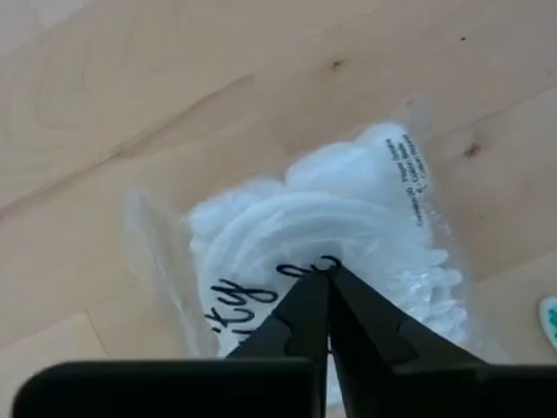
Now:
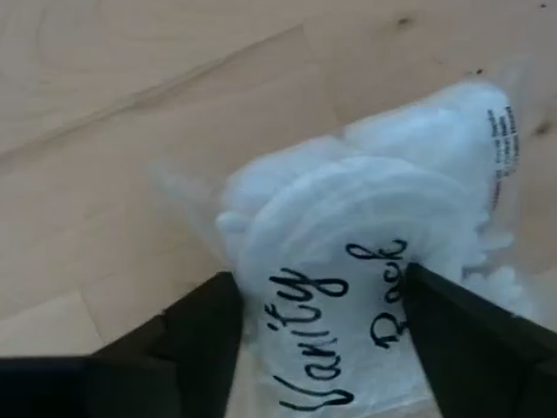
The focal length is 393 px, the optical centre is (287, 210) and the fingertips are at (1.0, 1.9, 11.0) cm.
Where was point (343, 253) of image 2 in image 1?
[276, 272]
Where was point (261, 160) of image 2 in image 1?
[215, 197]
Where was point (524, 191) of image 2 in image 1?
[457, 207]
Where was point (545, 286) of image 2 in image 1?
[490, 293]
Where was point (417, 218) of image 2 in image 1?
[343, 236]
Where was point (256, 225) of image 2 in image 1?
[212, 249]
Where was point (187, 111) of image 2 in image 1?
[161, 156]
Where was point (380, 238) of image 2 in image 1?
[312, 257]
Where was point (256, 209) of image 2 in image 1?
[214, 236]
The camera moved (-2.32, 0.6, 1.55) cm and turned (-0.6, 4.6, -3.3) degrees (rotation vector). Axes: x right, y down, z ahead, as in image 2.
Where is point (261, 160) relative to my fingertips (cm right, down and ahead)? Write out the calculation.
Match in image 1: (215, 197)
Lens distortion: small
Corrected for the turn = (215, 197) rotated by (0.6, -4.6, 3.3) degrees = (183, 187)
Shift in x = 183 - 261 = -78 px
Pixels from centre = 183 - 287 = -104 px
Depth = (focal length * move right - pixels from centre * move ahead) / shift = (393 * (-2.32) - (-104) * 1.55) / (-78) = (-911.76 - (-161.2)) / (-78) = -750.56 / (-78) = 9.6 cm
Right of the camera = (x - centre x) * depth / focal length = (261 - 287) * 9.6 / 393 = -0.6 cm
Down from the camera = (y - centre y) * depth / focal length = (160 - 210) * 9.6 / 393 = -1.2 cm
Offset = (right, down, depth) - fingertips = (-0.6, -1.2, 9.6) - (1.0, 1.9, 11.0) = (-1.6, -3.1, -1.4) cm
Is that point where the fingertips would close? no
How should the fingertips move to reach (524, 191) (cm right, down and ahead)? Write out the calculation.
Match in image 1: (457, 207)
Lens distortion: small
Corrected for the turn = (457, 207) rotated by (0.6, -4.6, 3.3) degrees = (421, 212)
Shift in x = 421 - 524 = -103 px
Pixels from centre = 421 - 287 = 134 px
Depth = (focal length * move right - pixels from centre * move ahead) / shift = (393 * (-2.32) - 134 * 1.55) / (-103) = (-911.76 - 207.7) / (-103) = -1119.46 / (-103) = 10.9 cm
Right of the camera = (x - centre x) * depth / focal length = (524 - 287) * 10.9 / 393 = 6.6 cm
Down from the camera = (y - centre y) * depth / focal length = (191 - 210) * 10.9 / 393 = -0.5 cm
Offset = (right, down, depth) - fingertips = (6.6, -0.5, 10.9) - (1.0, 1.9, 11.0) = (5.6, -2.4, -0.1) cm
Is that point where the fingertips would close? no
